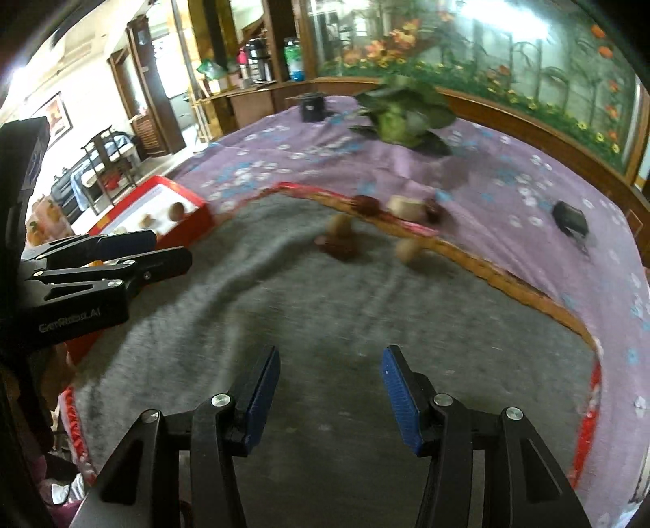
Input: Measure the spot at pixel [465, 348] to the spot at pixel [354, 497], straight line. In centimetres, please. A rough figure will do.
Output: 12 centimeters
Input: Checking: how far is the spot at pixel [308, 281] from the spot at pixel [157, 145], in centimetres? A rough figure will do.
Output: 423 centimeters
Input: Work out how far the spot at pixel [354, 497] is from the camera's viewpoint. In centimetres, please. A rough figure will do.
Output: 10 centimeters
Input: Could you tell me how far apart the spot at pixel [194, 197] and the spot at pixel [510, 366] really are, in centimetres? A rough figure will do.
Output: 34 centimeters
